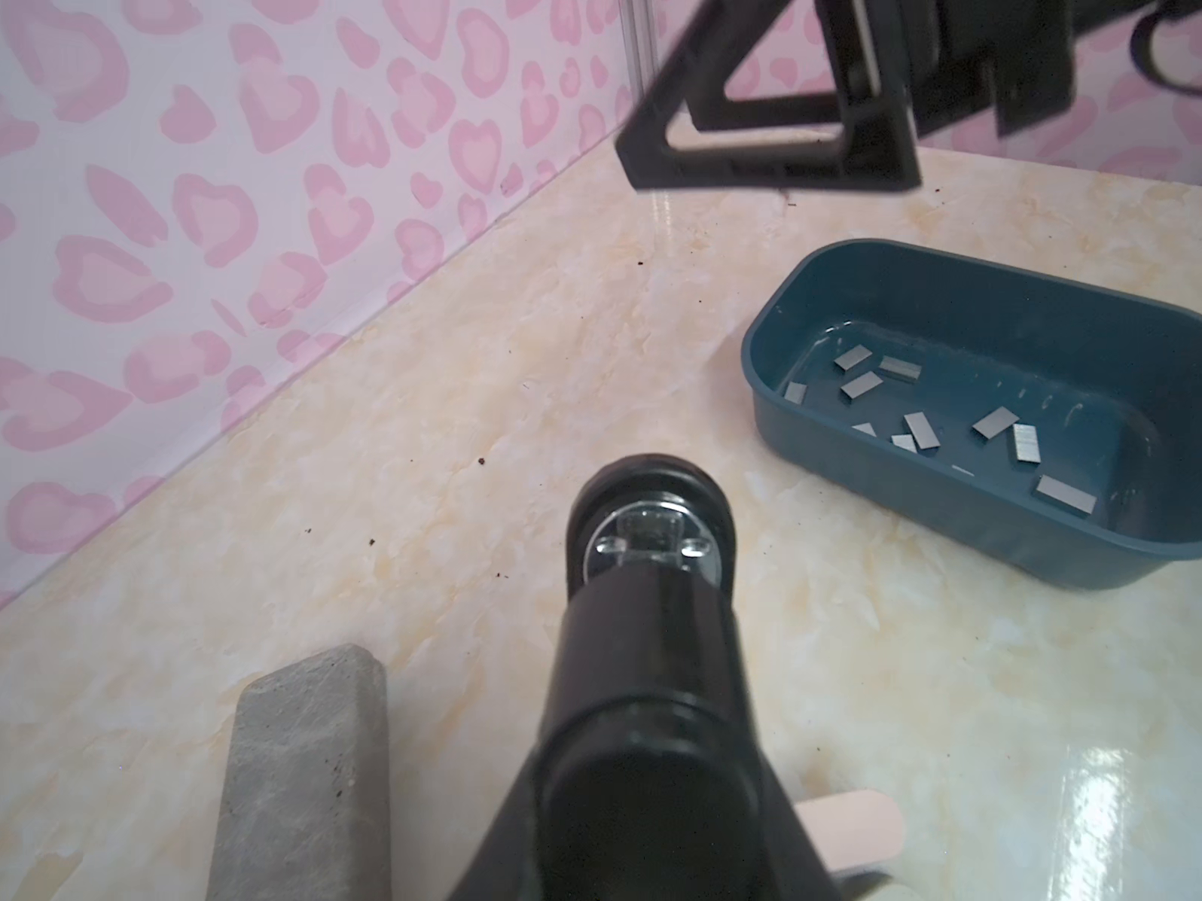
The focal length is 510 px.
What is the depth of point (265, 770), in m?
0.245
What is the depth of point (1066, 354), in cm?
32.6
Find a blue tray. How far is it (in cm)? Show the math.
Pixel: (1145, 393)
Edge pixels: (976, 547), (1039, 275)
Size in pixels = √((1039 − 976)² + (547 − 275)²) = 279 px
Actual size ≈ 16.9 cm
Depth = focal length × actual size / size in pixels = 510 × 16.9 / 279 = 30.9 cm
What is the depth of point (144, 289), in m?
0.402
